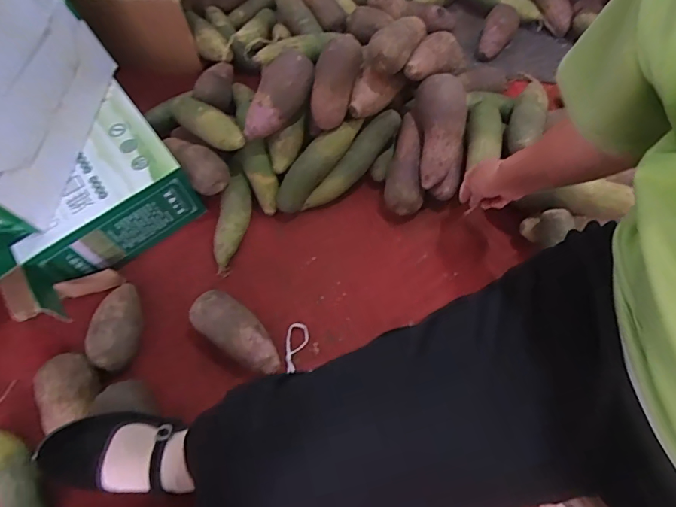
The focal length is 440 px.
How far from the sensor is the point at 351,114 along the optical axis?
0.750 m

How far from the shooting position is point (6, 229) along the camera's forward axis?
65.4cm

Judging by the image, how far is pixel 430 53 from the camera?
0.715 m

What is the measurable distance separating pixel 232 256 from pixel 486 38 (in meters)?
0.696

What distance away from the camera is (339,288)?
0.734 m

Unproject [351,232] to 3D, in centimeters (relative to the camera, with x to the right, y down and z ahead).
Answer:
(2.4, -3.9, 78.5)

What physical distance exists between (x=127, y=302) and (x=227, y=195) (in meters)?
0.243

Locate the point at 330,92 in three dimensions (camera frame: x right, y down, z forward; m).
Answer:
(-0.012, -0.269, 0.728)

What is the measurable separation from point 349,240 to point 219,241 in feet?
0.739

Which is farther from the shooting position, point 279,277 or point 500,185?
point 279,277

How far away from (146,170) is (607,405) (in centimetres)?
68.9

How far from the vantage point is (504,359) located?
0.279 m

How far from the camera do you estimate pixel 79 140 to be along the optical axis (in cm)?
73.9

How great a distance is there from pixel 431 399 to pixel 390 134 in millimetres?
590

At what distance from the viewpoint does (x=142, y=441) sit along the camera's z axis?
0.525 meters

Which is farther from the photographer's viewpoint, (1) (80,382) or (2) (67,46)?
(2) (67,46)

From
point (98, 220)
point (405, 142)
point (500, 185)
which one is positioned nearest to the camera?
point (500, 185)

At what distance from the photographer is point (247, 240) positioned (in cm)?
76.1

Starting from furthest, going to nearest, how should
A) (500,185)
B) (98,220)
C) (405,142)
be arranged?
(405,142) → (98,220) → (500,185)

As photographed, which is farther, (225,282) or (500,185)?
(225,282)

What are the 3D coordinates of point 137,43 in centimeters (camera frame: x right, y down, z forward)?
(-42.4, -44.4, 92.0)

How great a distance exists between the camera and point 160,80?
1.022m

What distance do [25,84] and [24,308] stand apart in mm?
354
